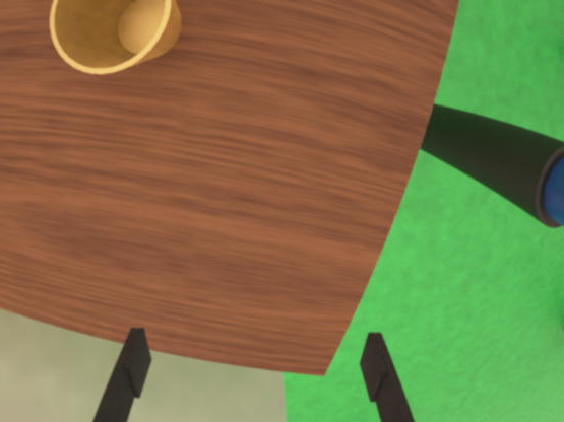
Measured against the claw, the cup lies left.
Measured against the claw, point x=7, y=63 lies left.
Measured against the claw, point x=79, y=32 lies left.
